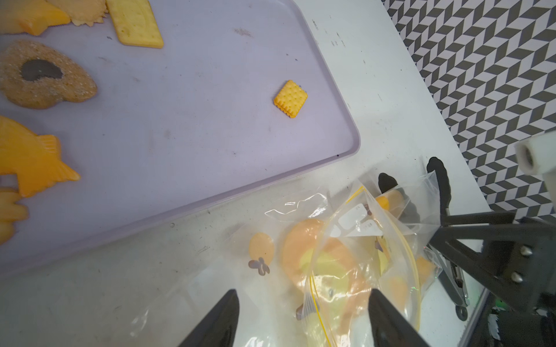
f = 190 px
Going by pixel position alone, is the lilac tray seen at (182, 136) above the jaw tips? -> Yes
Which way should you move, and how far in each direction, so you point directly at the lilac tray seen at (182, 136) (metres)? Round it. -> Left by 0.11 m, up by 0.04 m
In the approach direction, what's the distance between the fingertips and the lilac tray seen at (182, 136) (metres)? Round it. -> 0.13 m
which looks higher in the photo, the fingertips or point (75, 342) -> The fingertips
